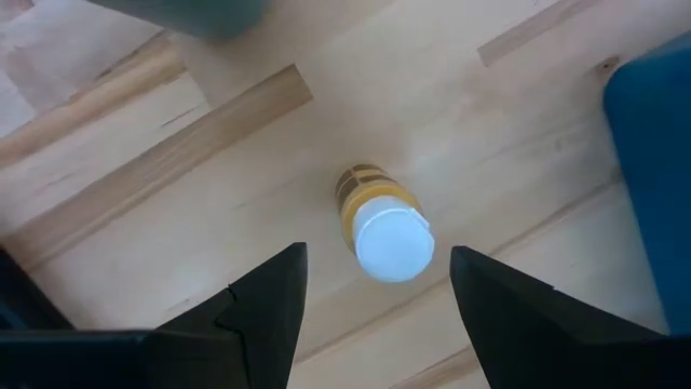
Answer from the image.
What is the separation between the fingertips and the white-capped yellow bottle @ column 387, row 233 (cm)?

Approximately 1.1 cm

